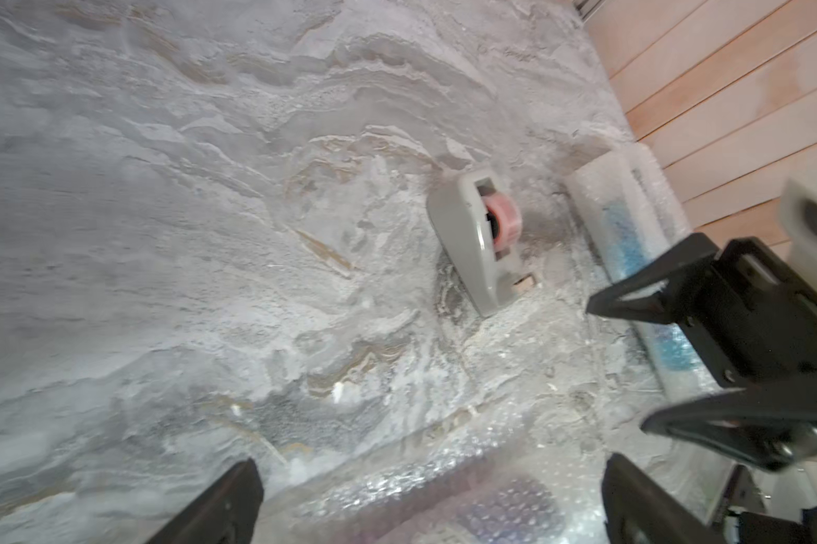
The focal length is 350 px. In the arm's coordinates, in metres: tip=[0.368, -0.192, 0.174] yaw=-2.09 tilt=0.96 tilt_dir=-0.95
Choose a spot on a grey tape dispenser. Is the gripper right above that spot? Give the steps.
Grey tape dispenser: pixel (475, 245)
Spot straight below the gripper: (304, 441)
Gap right in the image ≈ 0.114 m
Gap up in the image ≈ 0.140 m
Image right, in the arm's axes = (cos(yaw), sin(yaw)) = (cos(-2.09), sin(-2.09)) = (-0.496, -0.868)
Image up, in the arm's axes = (-sin(yaw), cos(yaw)) = (0.868, -0.496)
Move = gap right · image right + gap up · image up = 0.114 · (-0.496, -0.868) + 0.140 · (0.868, -0.496) = (0.065, -0.168) m
Target = tip + move = (0.368, -0.192) + (0.065, -0.168) = (0.433, -0.360) m
Distance to move = √(0.065² + (-0.168)²) = 0.180 m
Lined up (within 0.02 m)? 0.180 ≥ 0.02, so no
